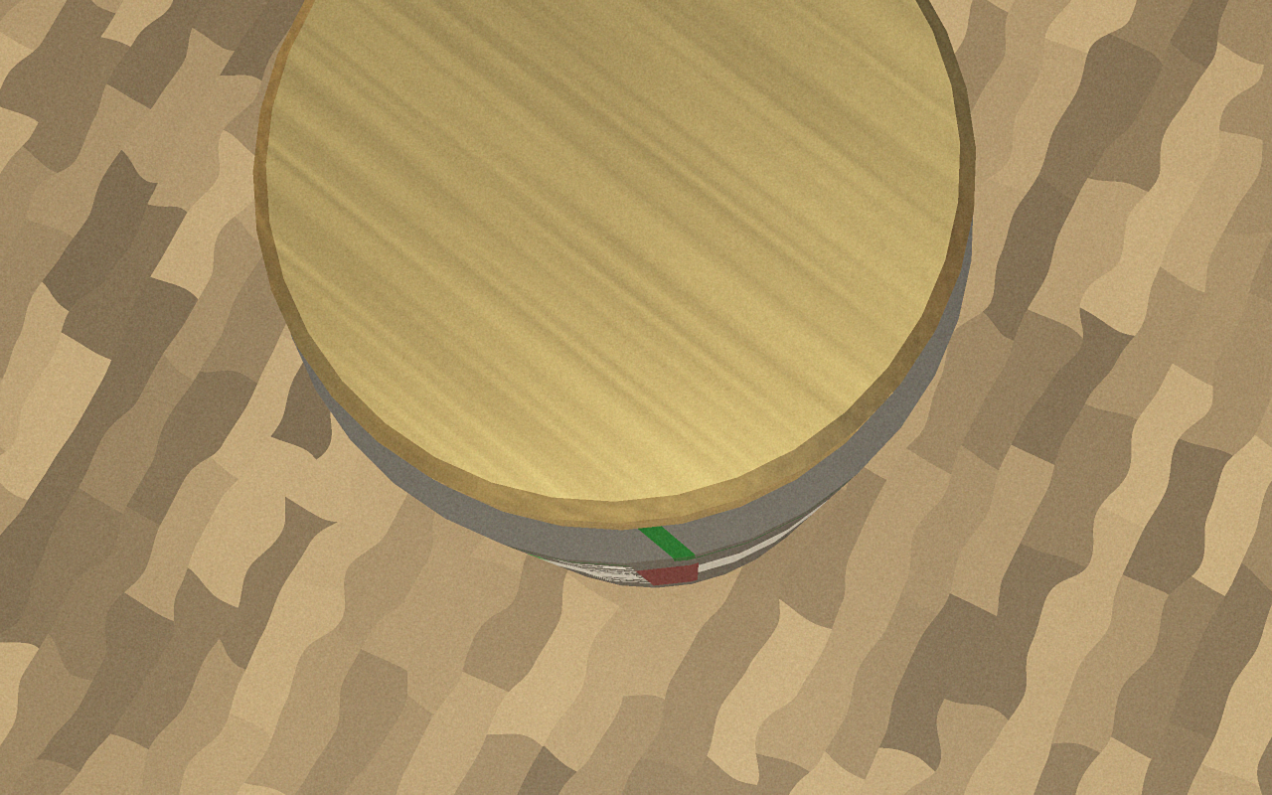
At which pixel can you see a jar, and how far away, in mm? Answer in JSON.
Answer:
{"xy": [618, 256], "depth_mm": 141}

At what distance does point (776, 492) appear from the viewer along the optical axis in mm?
153

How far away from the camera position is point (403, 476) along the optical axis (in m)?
0.16

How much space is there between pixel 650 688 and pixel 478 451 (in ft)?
0.51

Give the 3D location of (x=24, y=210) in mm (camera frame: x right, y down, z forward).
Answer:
(-134, -41, 303)

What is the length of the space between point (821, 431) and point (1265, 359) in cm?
18.7

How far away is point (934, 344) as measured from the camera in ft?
0.51

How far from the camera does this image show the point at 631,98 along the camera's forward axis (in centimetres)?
14.3

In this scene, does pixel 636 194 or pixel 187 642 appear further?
pixel 187 642

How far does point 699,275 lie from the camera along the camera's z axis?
14.0 centimetres

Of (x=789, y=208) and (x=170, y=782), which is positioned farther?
(x=170, y=782)

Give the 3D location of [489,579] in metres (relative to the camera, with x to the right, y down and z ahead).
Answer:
(-0.030, 0.038, 0.286)

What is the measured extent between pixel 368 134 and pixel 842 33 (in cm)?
5.0

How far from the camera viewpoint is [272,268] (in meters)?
0.14

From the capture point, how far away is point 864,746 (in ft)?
0.91

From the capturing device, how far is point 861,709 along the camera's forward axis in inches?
10.97

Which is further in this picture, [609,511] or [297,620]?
[297,620]
